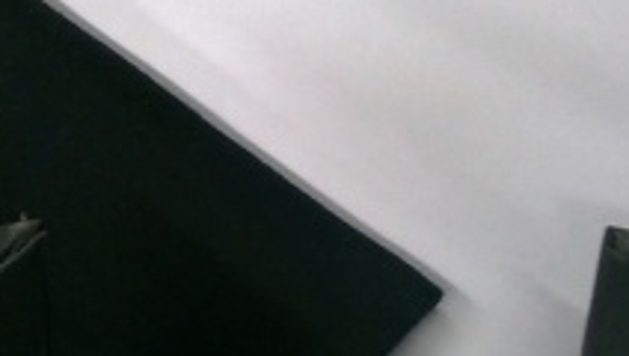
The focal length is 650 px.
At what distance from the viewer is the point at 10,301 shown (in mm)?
80

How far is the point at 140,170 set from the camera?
13.6 centimetres

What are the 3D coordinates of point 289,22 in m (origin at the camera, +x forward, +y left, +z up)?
(0.149, 0.006, 0.035)

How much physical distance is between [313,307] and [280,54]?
0.059m

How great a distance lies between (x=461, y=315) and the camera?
11.4cm

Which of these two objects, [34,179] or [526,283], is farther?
[34,179]

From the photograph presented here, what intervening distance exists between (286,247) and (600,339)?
5.5 centimetres

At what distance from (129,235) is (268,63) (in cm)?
4.9

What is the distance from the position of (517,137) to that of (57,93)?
0.337ft

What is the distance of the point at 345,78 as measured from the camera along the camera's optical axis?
13.9 centimetres

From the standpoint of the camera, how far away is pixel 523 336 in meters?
0.111

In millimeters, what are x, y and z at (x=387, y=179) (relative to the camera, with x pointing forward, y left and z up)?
(128, -14, 0)

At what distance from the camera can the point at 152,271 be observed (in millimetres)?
127

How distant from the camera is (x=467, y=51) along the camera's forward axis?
13.6cm

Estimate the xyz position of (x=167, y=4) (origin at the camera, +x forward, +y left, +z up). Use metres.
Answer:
(0.159, 0.037, 0.043)

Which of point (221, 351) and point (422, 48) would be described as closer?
point (221, 351)

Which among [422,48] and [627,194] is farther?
[422,48]

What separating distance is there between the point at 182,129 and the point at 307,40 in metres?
0.034

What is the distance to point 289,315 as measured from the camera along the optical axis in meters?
0.118

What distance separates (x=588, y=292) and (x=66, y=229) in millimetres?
102

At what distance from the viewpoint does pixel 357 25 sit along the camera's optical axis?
0.145 m
